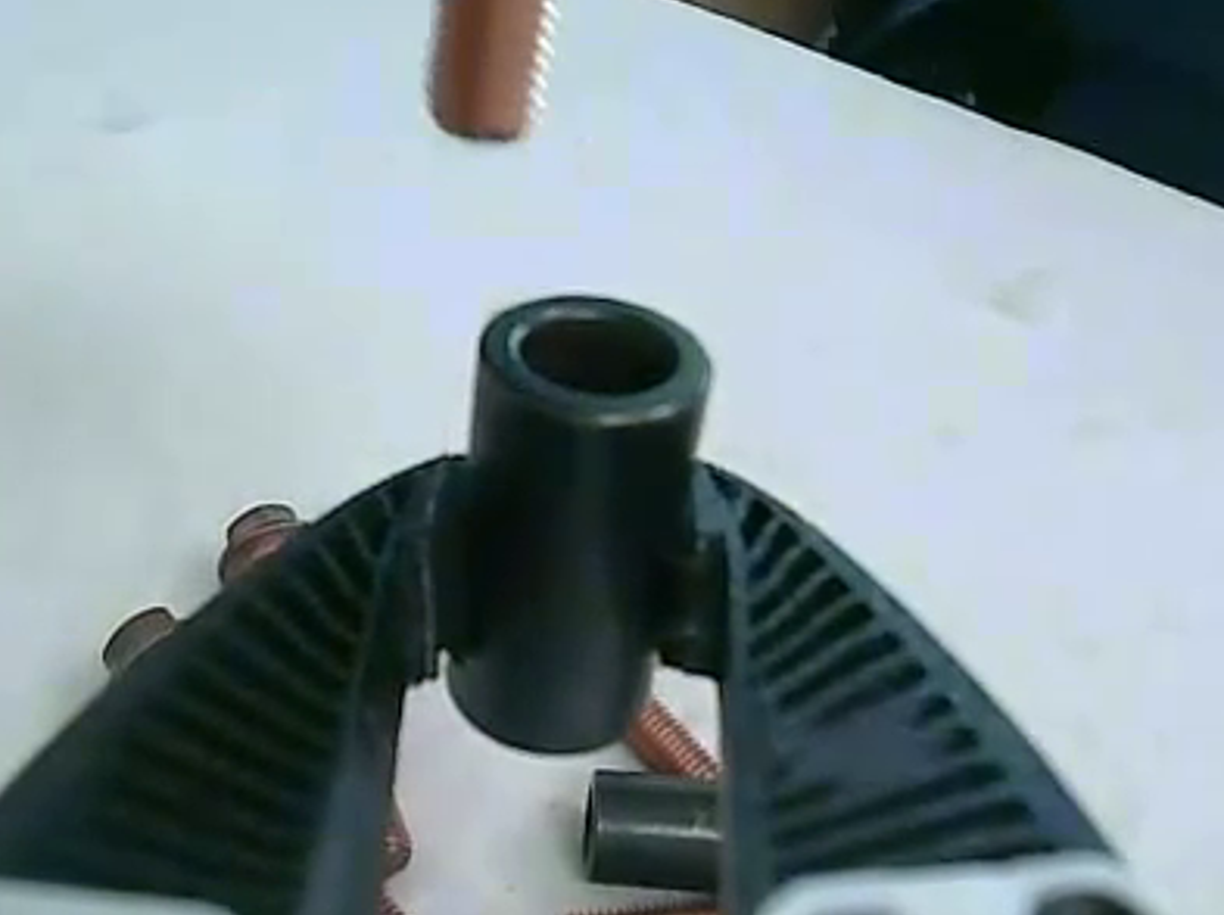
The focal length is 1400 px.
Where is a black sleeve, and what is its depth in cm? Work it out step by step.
Location: (583, 505)
Edges: (522, 749), (616, 298)
Span in the image = √((616 - 522)² + (749 - 298)²) = 461 px
Real span ≈ 4.2 cm
Depth = focal length · real span / span in the image = 1400 · 4.2 / 461 = 12.8 cm
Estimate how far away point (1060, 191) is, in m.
0.419
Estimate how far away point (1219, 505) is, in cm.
30.5
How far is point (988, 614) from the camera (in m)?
0.273
